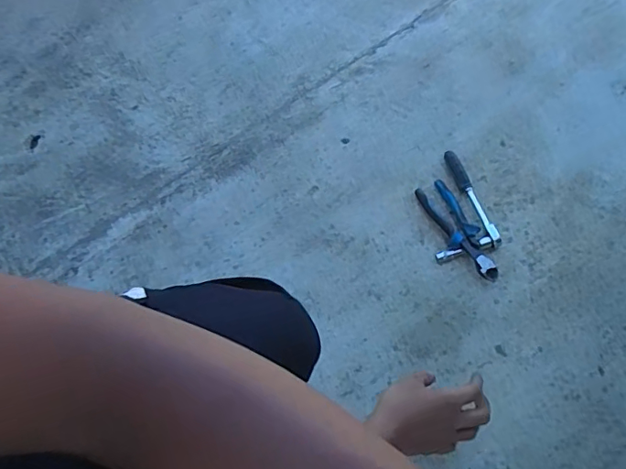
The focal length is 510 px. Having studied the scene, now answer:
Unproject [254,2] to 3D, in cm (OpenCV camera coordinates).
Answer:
(-13.1, -52.4, 114.7)

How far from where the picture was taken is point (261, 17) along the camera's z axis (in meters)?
1.119

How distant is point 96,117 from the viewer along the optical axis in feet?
3.332

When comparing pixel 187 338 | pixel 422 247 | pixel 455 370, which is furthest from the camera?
pixel 422 247

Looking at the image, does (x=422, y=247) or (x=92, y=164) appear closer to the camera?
(x=422, y=247)

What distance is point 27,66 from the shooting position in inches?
43.17

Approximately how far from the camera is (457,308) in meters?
0.804

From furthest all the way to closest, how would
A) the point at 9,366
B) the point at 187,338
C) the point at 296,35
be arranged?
the point at 296,35, the point at 187,338, the point at 9,366

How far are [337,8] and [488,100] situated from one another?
1.286ft

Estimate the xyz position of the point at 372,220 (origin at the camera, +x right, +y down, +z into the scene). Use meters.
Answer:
(0.102, -0.024, 0.876)

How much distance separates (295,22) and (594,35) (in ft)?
2.055

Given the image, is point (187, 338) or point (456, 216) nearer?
point (187, 338)

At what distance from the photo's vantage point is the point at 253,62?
1.067m

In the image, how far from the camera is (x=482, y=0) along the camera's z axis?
3.651 ft

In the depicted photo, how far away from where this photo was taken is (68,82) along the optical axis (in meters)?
1.062

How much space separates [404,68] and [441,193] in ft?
0.994

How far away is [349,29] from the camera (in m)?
1.094

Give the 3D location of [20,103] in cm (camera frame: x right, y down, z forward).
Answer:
(-60.0, -26.8, 104.3)

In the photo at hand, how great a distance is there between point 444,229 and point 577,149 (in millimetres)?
308

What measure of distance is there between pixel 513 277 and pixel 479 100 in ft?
1.232

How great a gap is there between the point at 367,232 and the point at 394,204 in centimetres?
7.2

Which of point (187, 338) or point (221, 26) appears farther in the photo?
point (221, 26)

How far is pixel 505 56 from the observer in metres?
1.039
